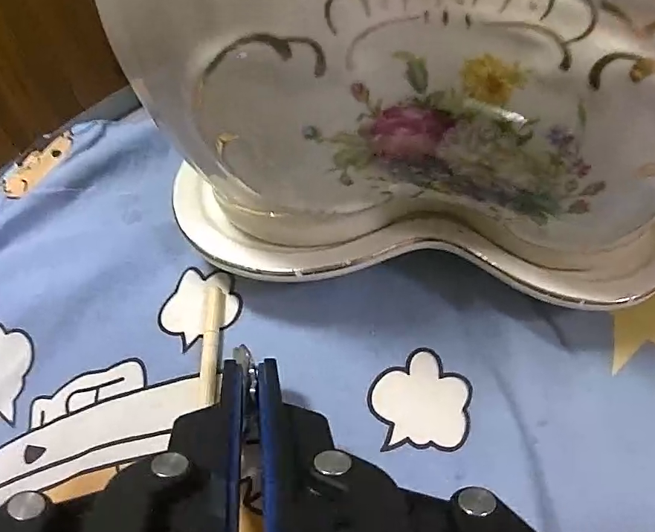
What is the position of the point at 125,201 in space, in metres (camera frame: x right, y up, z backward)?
(-0.090, 0.030, -0.190)

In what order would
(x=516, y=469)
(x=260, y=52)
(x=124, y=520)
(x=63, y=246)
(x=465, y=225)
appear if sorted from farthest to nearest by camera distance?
(x=63, y=246) → (x=465, y=225) → (x=516, y=469) → (x=260, y=52) → (x=124, y=520)

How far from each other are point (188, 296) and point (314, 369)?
54mm

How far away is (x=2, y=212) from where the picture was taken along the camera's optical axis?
19.3cm

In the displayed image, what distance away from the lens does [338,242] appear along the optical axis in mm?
137

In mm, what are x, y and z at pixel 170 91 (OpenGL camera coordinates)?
(-34, 40, -93)

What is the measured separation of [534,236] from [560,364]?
4.3 cm

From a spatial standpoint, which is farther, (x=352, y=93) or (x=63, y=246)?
(x=63, y=246)

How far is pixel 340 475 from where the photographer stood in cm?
7.7

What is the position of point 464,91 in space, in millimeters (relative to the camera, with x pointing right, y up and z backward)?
(29, 35, -88)

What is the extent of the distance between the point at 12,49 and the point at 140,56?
121.4 centimetres

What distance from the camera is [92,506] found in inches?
2.42

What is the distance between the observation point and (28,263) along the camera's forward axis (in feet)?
0.566

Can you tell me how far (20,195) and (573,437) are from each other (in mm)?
265

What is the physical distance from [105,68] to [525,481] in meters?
1.376

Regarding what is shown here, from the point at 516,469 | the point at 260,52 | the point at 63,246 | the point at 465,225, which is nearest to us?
the point at 260,52

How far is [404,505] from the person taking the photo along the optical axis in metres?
0.070

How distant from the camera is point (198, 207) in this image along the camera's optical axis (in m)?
0.155

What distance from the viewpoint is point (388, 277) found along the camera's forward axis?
0.504ft

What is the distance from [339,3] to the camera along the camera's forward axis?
0.075 meters

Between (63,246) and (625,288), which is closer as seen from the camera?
(625,288)

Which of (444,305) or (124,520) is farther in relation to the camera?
(444,305)

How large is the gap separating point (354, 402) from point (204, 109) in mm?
89
